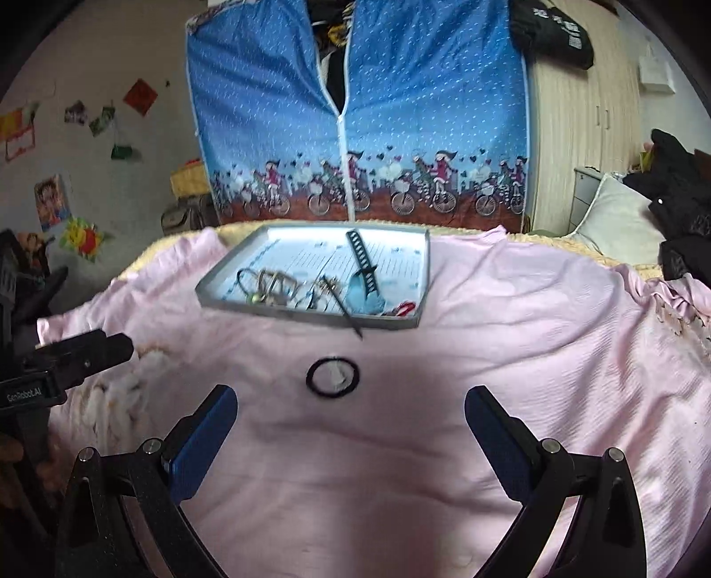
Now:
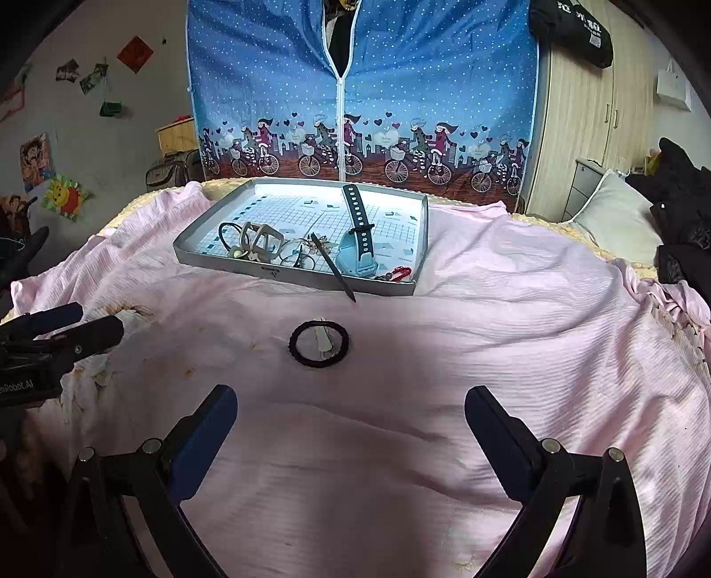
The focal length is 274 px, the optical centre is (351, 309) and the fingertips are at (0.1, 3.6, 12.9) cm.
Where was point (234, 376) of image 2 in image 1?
[257, 409]
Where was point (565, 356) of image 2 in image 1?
[565, 371]
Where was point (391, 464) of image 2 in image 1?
[398, 479]
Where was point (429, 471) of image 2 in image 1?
[434, 485]
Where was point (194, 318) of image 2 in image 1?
[219, 358]
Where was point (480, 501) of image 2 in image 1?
[482, 510]
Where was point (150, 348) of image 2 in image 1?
[179, 385]
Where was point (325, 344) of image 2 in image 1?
[338, 377]
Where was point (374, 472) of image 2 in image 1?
[383, 487]
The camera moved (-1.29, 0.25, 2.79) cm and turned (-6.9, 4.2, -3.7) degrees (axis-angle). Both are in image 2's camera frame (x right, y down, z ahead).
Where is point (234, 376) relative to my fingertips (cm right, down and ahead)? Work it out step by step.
Same point in image 1: (257, 409)
Lens distortion: small
Without the rotation = (257, 409) rotated by (6.9, -4.2, 3.7) degrees = (232, 369)
Parallax in y = 369 - 376 = -7 px, too small to triangulate
Depth ~ 20.5 cm
Right of the camera ~ -9.5 cm
Down from the camera ~ 5.5 cm
From the fingertips = (right, down, depth) - fingertips = (-9.5, 5.5, 20.5) - (0.1, 3.6, 12.9) = (-9.6, 1.9, 7.6) cm
Between the fingers? no
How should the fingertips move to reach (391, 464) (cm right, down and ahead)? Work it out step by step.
Same point in image 1: (398, 479)
Lens distortion: too large to triangulate
Depth ~ 15.8 cm
Right of the camera ~ 2.7 cm
Down from the camera ~ 10.2 cm
From the fingertips = (right, down, depth) - fingertips = (2.7, 10.2, 15.8) - (0.1, 3.6, 12.9) = (2.6, 6.6, 2.9) cm
Between the fingers? no
